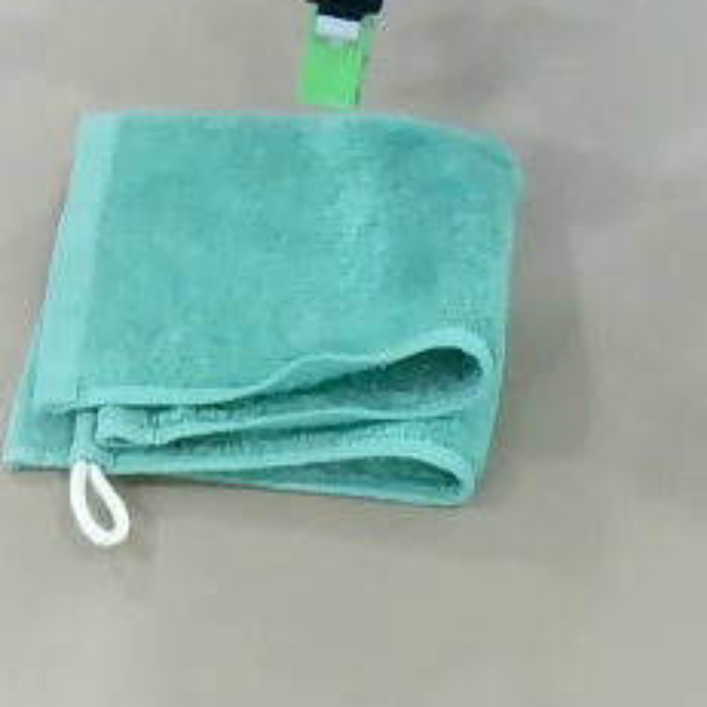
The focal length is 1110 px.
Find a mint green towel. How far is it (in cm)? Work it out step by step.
Pixel: (276, 298)
Edges: (49, 277), (506, 319)
Size in the image = √((506 − 49)² + (319 − 277)²) = 459 px
True size ≈ 18.3 cm
Distance = focal length × true size ÷ size in the image = 1110 × 18.3 ÷ 459 = 44.3 cm
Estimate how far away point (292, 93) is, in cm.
50.2
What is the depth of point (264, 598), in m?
0.373
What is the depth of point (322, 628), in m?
0.367
